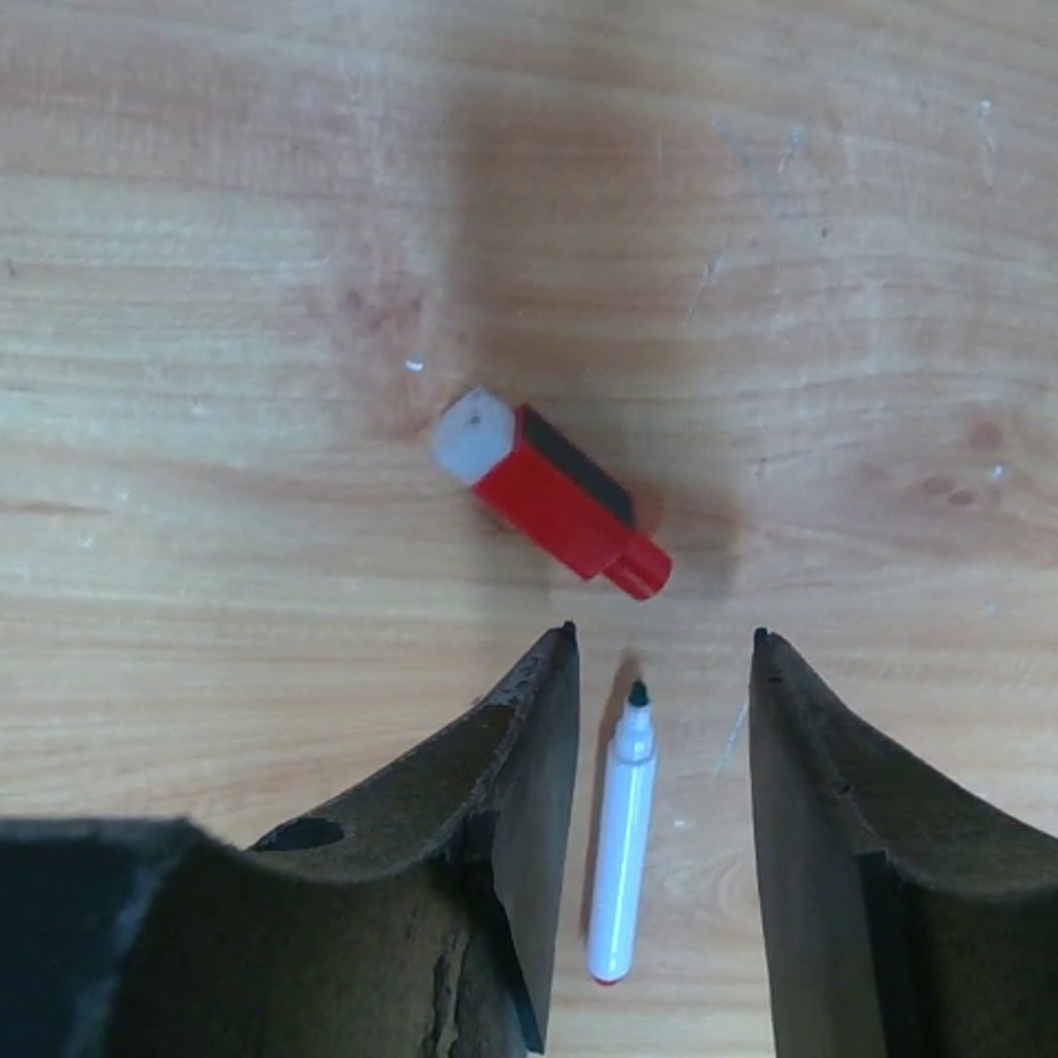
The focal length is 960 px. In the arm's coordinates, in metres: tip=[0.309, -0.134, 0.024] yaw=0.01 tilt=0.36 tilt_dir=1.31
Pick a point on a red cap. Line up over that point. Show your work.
Red cap: pixel (640, 571)
Spot straight below the gripper: (657, 595)
Offset right in the image ~ -0.003 m
Offset up in the image ~ 0.011 m
Image right, in the arm's axes = (cos(yaw), sin(yaw)) = (cos(0.01), sin(0.01)) = (1.000, 0.010)
Image up, in the arm's axes = (-sin(yaw), cos(yaw)) = (-0.010, 1.000)
Move = offset right * image right + offset up * image up = -0.003 * (1.000, 0.010) + 0.011 * (-0.010, 1.000) = (-0.003, 0.011) m
Target = tip + move = (0.309, -0.134) + (-0.003, 0.011) = (0.306, -0.123) m
Distance to move = sqrt((-0.003)**2 + 0.011**2) = 0.011 m
Lined up before the move (within 0.02 m)? 0.011 < 0.02, so yes
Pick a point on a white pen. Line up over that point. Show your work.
White pen: pixel (633, 739)
Spot straight below the gripper: (657, 595)
Offset right in the image ~ -0.004 m
Offset up in the image ~ -0.029 m
Image right, in the arm's axes = (cos(yaw), sin(yaw)) = (cos(0.01), sin(0.01)) = (1.000, 0.010)
Image up, in the arm's axes = (-sin(yaw), cos(yaw)) = (-0.010, 1.000)
Move = offset right * image right + offset up * image up = -0.004 * (1.000, 0.010) + (-0.029) * (-0.010, 1.000) = (-0.004, -0.029) m
Target = tip + move = (0.309, -0.134) + (-0.004, -0.029) = (0.305, -0.163) m
Distance to move = sqrt((-0.004)**2 + (-0.029)**2) = 0.029 m
Lined up before the move (within 0.02 m)? 0.029 >= 0.02, so no
